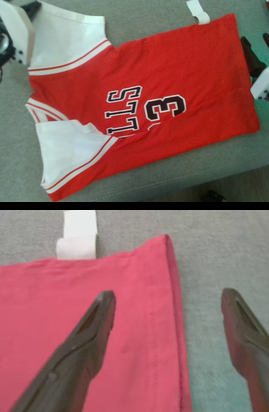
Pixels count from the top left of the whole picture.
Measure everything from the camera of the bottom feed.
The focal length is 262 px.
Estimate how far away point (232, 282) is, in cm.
16.7
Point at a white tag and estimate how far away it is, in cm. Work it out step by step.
Location: (79, 234)
Edges: (63, 232), (97, 232)
Size in pixels = 97 − 63 = 34 px
True size ≈ 2.6 cm
Depth = focal length × true size / size in pixels = 262 × 2.6 / 34 = 20.0 cm
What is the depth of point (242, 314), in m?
0.093
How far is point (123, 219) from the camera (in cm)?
20.4
